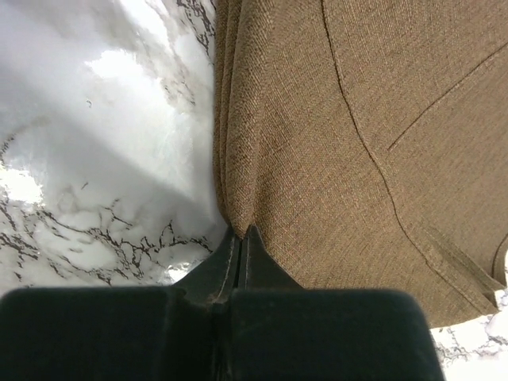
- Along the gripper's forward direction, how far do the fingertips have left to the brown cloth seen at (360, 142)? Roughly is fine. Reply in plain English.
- Along the tool axis, the brown cloth sits beyond the tool tip by 0.05m.
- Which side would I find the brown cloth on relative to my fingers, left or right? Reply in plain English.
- Horizontally, the brown cloth is offset from the gripper to the right.
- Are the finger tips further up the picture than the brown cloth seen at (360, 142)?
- No.
